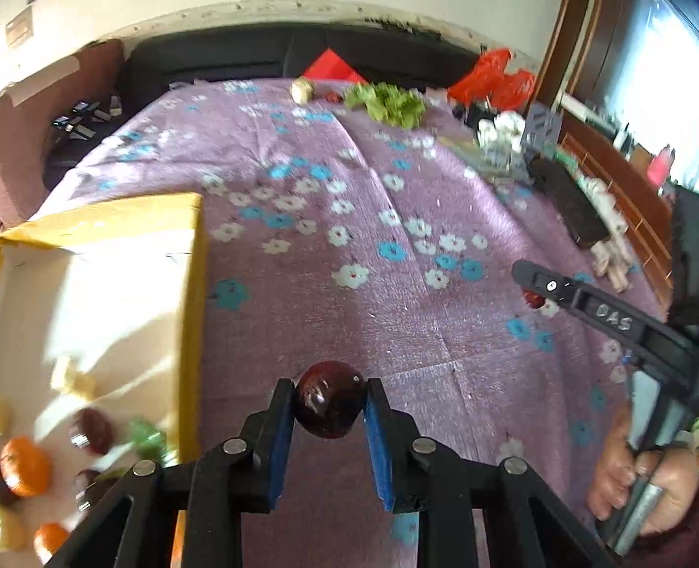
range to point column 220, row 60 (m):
1.01
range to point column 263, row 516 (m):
0.12
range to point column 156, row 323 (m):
0.17
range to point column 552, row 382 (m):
0.19
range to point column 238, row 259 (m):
0.22
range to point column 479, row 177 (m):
0.33
